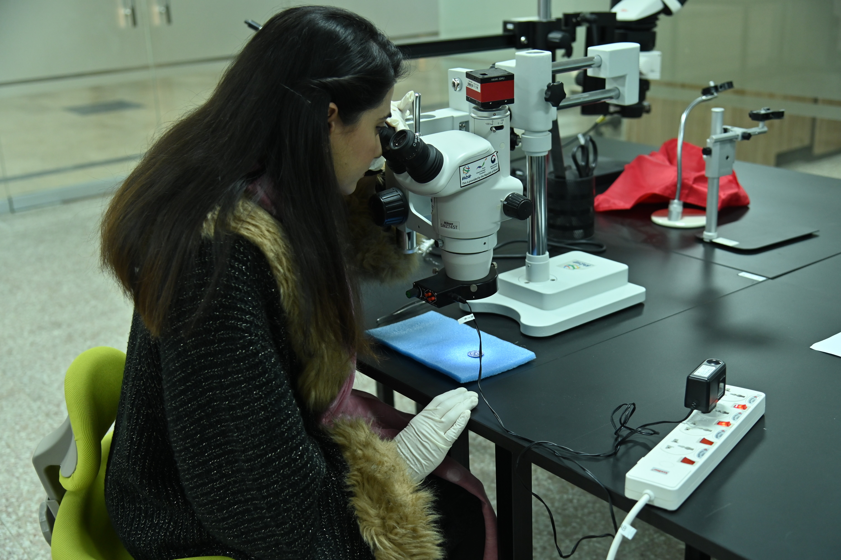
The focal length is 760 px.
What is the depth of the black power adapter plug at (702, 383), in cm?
102.9
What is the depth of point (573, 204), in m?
1.793
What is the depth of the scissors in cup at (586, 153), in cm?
181.1
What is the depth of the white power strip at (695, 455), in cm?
96.6
